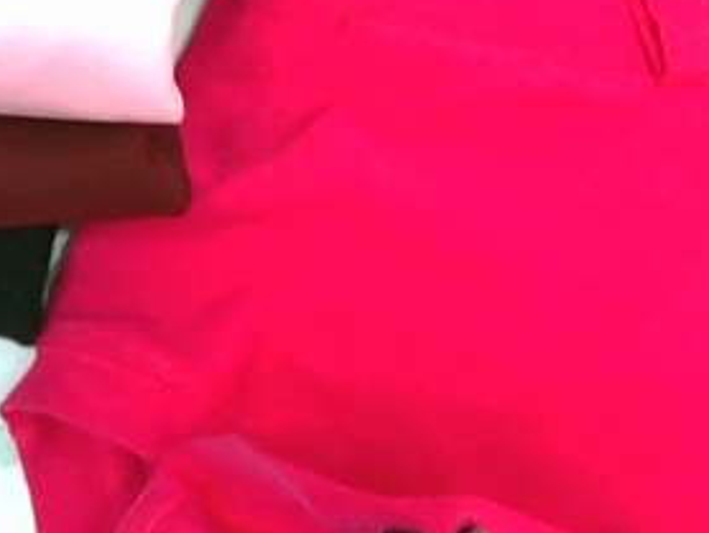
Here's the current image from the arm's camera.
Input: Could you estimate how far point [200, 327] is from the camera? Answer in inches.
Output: 10.6
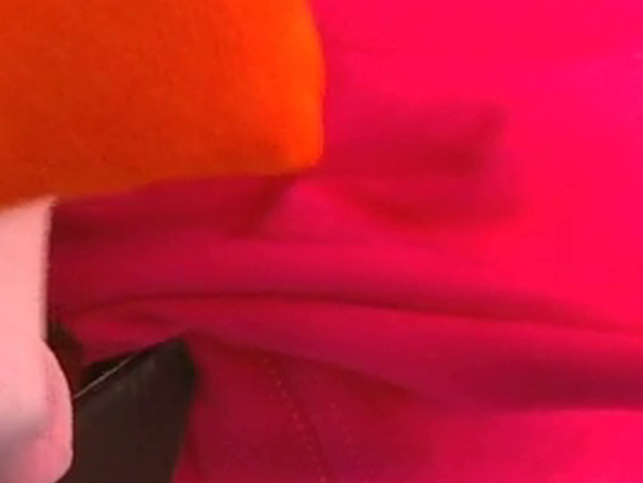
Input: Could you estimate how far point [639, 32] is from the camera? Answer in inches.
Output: 6.2
